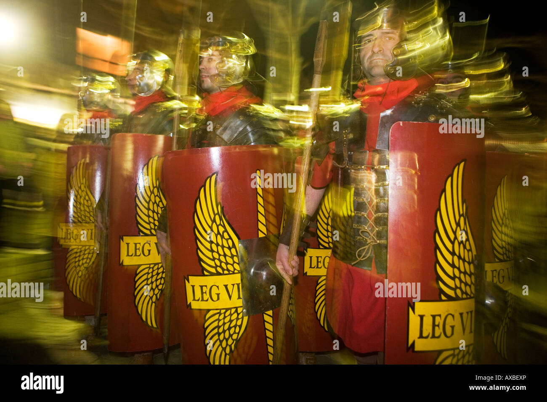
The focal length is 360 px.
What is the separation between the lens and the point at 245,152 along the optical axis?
4.66ft

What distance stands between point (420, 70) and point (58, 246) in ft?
8.32

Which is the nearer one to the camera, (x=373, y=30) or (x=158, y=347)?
(x=373, y=30)

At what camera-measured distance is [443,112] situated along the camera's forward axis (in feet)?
3.89

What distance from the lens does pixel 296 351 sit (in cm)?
158

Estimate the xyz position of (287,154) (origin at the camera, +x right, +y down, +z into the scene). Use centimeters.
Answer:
(6, -21, 162)

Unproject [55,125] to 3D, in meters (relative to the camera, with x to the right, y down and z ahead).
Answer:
(-1.62, -0.56, 2.69)

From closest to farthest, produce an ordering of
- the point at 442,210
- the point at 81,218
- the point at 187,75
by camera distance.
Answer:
the point at 442,210 < the point at 187,75 < the point at 81,218

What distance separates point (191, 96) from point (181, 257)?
103cm

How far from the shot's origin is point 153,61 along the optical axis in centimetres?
221

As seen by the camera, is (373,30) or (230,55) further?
(230,55)

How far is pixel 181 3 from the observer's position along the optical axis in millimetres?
2344

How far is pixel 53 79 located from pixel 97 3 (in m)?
0.62

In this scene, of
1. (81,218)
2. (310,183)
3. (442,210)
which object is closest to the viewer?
(442,210)

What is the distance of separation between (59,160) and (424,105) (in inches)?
96.2

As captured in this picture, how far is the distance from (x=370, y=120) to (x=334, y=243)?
19.3 inches

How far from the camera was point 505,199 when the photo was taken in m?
1.87

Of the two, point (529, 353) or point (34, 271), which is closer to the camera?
point (529, 353)

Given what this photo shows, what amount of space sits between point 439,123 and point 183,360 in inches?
52.1

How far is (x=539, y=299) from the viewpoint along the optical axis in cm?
242

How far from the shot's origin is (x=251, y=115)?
5.24ft

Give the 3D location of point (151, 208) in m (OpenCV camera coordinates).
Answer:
(-0.67, 0.04, 1.98)

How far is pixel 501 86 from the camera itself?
91.7 inches
